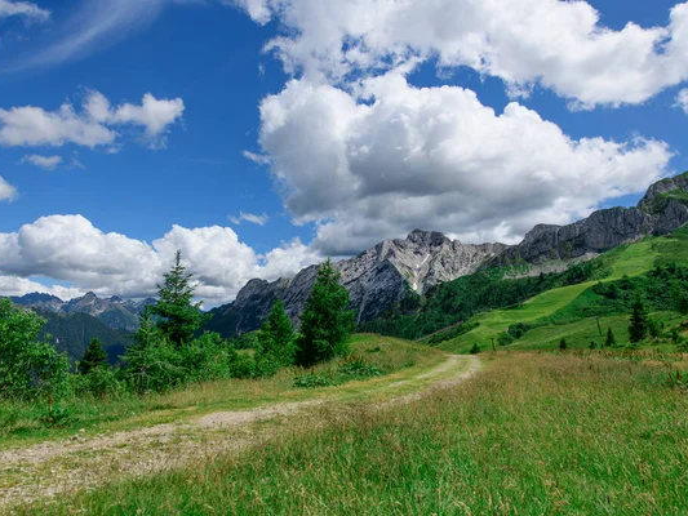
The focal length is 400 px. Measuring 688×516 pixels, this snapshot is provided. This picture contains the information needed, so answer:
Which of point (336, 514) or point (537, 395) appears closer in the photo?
point (336, 514)

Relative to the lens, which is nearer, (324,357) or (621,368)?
(621,368)

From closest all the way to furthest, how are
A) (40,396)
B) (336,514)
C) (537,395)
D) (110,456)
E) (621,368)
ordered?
(336,514), (110,456), (537,395), (40,396), (621,368)

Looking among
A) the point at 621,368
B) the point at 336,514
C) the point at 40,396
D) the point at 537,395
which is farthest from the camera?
the point at 621,368

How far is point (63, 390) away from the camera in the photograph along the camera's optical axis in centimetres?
1527

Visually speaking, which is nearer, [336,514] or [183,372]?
[336,514]

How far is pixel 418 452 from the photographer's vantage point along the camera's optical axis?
6.77 metres

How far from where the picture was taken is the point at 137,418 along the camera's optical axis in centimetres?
1260

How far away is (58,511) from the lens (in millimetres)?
4923

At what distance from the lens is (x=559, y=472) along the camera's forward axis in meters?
5.52

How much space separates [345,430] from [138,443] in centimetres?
499

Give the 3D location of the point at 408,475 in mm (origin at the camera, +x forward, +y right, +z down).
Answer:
(5751, 916, 3124)

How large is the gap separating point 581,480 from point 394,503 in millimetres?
2565

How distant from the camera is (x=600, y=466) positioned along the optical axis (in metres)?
5.62

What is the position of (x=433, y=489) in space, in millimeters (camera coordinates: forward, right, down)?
(4917, 1081, 2839)

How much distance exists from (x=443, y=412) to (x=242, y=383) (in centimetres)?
1270

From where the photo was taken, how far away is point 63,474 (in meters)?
7.00

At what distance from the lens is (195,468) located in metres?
6.39

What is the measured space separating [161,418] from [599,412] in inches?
476

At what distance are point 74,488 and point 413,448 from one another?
17.5ft

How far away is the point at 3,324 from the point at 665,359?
1374 inches

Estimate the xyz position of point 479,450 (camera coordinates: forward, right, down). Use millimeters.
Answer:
(6640, 2218, 3185)

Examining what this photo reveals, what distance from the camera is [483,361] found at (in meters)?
42.8
